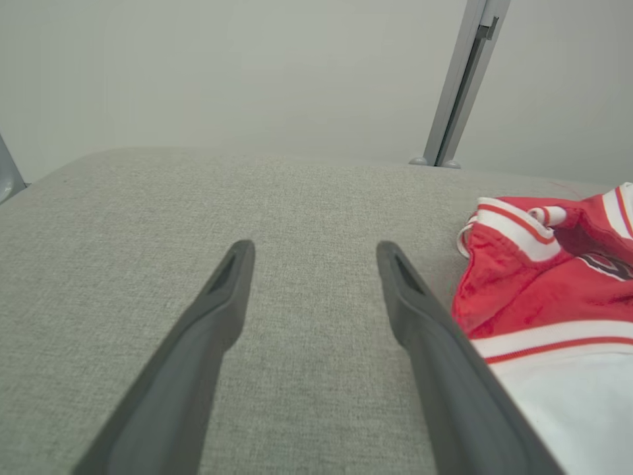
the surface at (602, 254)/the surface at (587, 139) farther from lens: surface at (587, 139)
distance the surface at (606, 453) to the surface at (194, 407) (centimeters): 16.3
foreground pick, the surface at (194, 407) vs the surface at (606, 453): surface at (194, 407)
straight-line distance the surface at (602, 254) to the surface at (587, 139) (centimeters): 58.9
